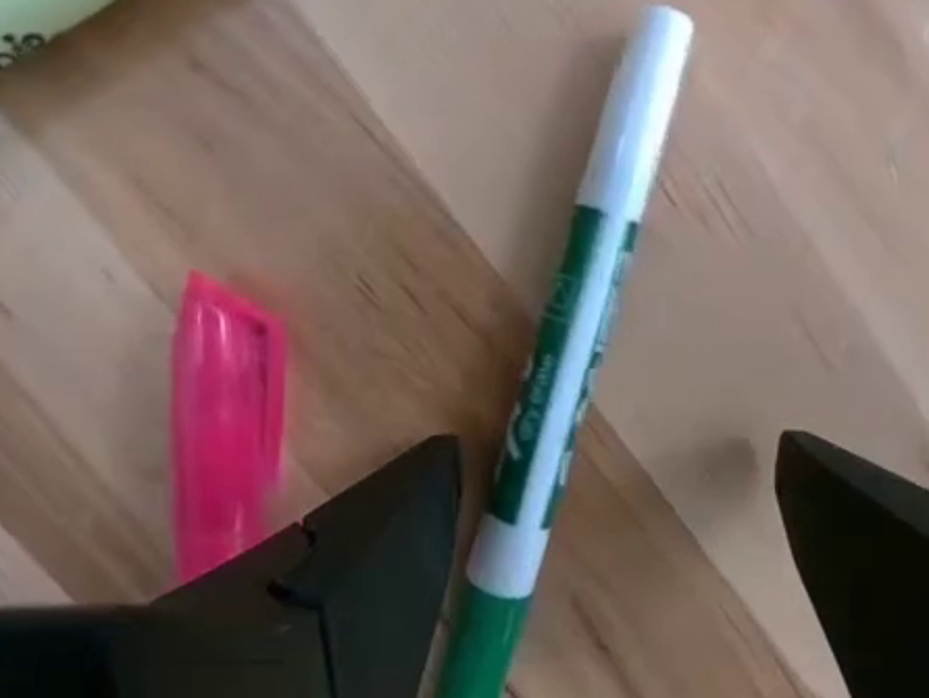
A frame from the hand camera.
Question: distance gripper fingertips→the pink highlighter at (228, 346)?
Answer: Approximately 63 mm.

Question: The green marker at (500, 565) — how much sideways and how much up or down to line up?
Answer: Correction is 20 mm to the left and 13 mm down.

